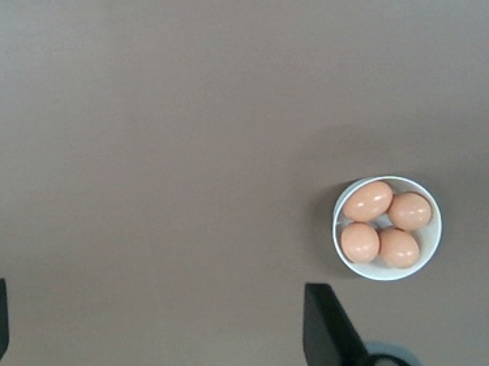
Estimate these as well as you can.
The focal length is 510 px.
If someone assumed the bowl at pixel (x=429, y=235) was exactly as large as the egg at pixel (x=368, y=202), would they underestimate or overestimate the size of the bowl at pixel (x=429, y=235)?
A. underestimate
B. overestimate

A

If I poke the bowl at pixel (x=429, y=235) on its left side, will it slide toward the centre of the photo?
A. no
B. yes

A

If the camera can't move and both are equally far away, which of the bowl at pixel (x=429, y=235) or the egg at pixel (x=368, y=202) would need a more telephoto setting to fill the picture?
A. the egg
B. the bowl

A

